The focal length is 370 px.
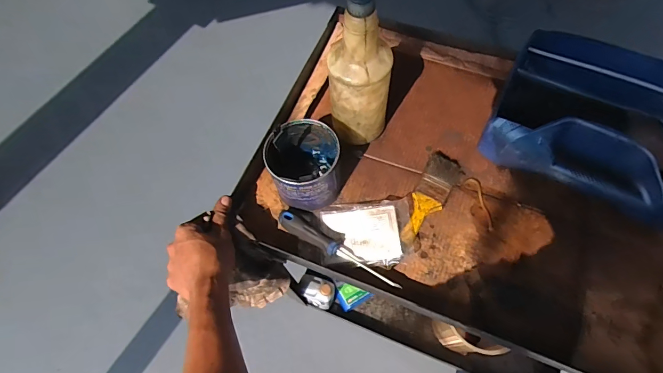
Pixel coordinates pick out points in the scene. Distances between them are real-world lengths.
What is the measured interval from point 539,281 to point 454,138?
244mm

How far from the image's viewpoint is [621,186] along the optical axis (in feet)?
1.59

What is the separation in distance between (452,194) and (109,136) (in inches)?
65.47

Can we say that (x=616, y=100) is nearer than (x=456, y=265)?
No

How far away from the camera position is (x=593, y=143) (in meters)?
0.49

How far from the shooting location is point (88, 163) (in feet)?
5.31

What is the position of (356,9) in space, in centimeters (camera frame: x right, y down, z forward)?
(2.7, -19.5, 41.3)

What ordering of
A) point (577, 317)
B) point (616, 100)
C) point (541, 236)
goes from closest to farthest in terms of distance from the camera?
point (577, 317)
point (541, 236)
point (616, 100)

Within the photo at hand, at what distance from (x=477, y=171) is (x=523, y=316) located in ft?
0.71

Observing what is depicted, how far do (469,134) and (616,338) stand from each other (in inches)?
13.26

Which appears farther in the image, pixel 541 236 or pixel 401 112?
pixel 401 112

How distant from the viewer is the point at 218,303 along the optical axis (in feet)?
1.32

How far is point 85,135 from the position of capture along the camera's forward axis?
1664 millimetres

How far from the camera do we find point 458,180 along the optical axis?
57.2cm

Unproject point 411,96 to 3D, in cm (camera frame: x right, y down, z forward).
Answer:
(13.9, -15.6, 65.1)

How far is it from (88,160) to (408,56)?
1.52m

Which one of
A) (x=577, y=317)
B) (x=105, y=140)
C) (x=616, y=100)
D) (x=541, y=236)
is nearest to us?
(x=577, y=317)

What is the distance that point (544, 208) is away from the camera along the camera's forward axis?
554mm

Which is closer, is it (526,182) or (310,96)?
(526,182)

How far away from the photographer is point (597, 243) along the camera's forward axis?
53.0cm

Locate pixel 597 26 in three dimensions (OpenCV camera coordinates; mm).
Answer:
(1379, -827, 1940)

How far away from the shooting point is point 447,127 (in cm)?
61.8

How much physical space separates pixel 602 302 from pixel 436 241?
222 mm
